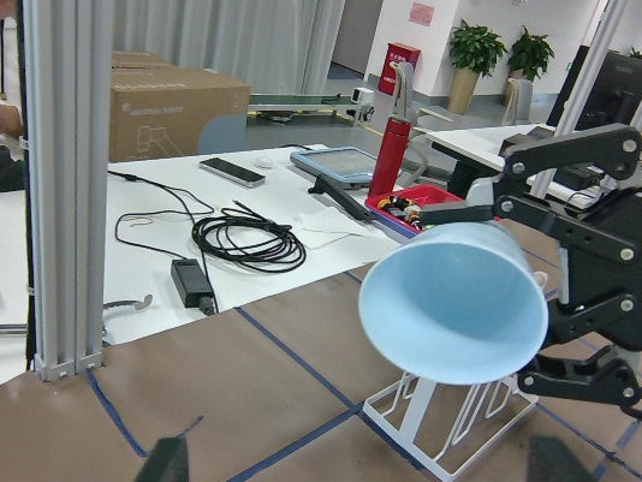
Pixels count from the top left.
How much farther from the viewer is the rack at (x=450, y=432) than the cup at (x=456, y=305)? 349 millimetres
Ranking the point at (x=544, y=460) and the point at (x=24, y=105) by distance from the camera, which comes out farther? The point at (x=24, y=105)
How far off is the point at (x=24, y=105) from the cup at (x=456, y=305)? 398 millimetres
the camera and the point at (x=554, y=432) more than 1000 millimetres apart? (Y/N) N
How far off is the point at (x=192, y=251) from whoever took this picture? 1060 millimetres
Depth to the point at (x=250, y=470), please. 570 millimetres
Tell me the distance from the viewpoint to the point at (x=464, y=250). 324 millimetres
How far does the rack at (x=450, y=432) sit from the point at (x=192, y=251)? 592 millimetres
